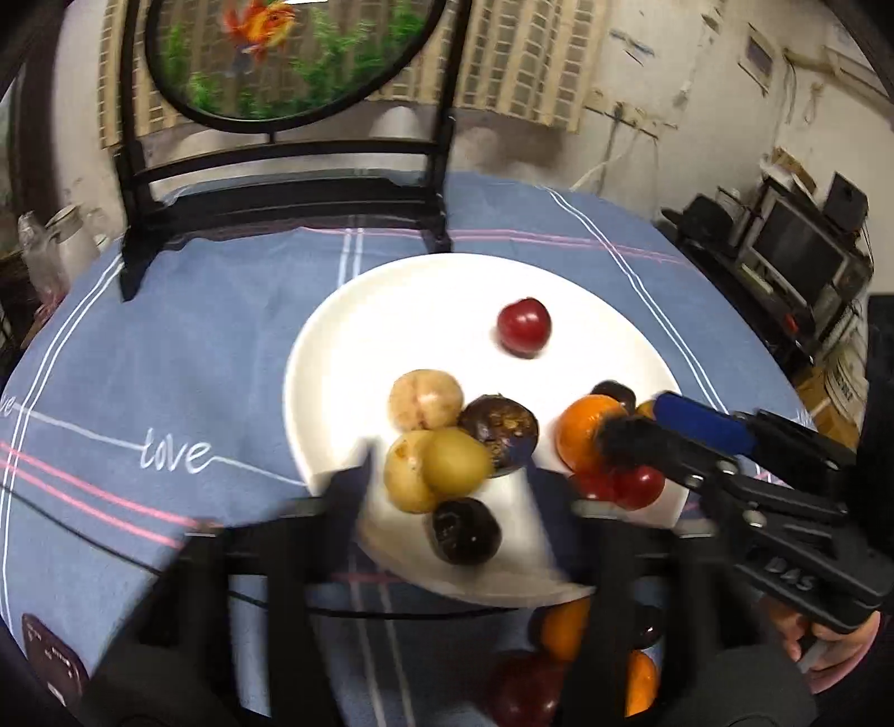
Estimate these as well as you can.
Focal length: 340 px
Check whether the width of the red fruit at (523,324) is under 80 mm. (yes/no)
yes
Quick one: depth of the white plate at (426,311)?
In this image, the depth of the white plate at (426,311) is roughly 250 mm.
